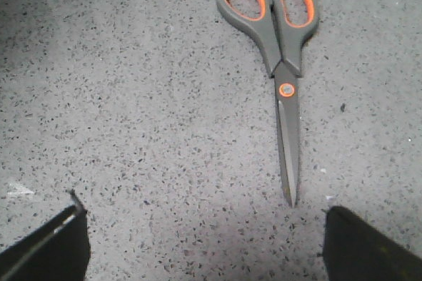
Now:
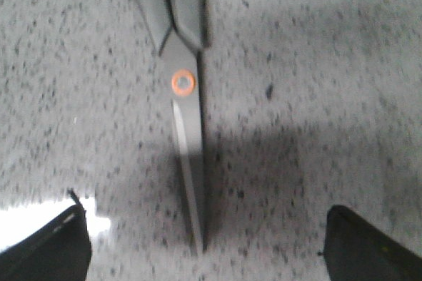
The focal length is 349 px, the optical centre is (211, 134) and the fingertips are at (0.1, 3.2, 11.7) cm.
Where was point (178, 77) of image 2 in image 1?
[283, 86]
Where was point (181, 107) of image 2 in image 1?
[283, 103]
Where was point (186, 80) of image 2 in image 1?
[289, 89]
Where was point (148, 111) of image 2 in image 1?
[258, 109]
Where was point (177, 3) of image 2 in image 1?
[285, 48]
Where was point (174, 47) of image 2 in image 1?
[282, 71]
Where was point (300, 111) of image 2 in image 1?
[365, 121]
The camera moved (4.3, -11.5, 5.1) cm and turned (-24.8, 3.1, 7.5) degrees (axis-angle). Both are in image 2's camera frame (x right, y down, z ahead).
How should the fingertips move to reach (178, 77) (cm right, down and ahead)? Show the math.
Same point in image 1: (283, 86)
Lens distortion: small
Corrected for the turn = (283, 86) rotated by (24.8, -3.1, -7.5) degrees = (255, -98)
Disparity in y = -98 - 77 = -175 px
Pixels from centre = -98 - 134 = -232 px
Depth = (focal length * move down - pixels from centre * move ahead) / disparity = (349 * (-11.5) - (-232) * 5.1) / (-175) = (-4013.5 - (-1183.2)) / (-175) = -2830.3 / (-175) = 16.2 cm
Right of the camera = (x - centre x) * depth / focal length = (178 - 211) * 16.2 / 349 = -1.5 cm
Down from the camera = (y - centre y) * depth / focal length = (77 - 134) * 16.2 / 349 = -2.6 cm
From the fingertips = (right, down, depth) - fingertips = (-1.5, -2.6, 16.2) - (0.1, 3.2, 11.7) = (-1.6, -5.8, 4.5) cm
Would closing now pinch that exact spot? no
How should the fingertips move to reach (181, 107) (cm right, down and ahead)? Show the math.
Same point in image 1: (283, 103)
Lens distortion: small
Corrected for the turn = (283, 103) rotated by (24.8, -3.1, -7.5) degrees = (257, -75)
Disparity in y = -75 - 107 = -182 px
Pixels from centre = -75 - 134 = -209 px
Depth = (focal length * move down - pixels from centre * move ahead) / disparity = (349 * (-11.5) - (-209) * 5.1) / (-182) = (-4013.5 - (-1065.9)) / (-182) = -2947.6 / (-182) = 16.2 cm
Right of the camera = (x - centre x) * depth / focal length = (181 - 211) * 16.2 / 349 = -1.4 cm
Down from the camera = (y - centre y) * depth / focal length = (107 - 134) * 16.2 / 349 = -1.3 cm
From the fingertips = (right, down, depth) - fingertips = (-1.4, -1.3, 16.2) - (0.1, 3.2, 11.7) = (-1.5, -4.5, 4.5) cm
Would closing now pinch that exact spot? no
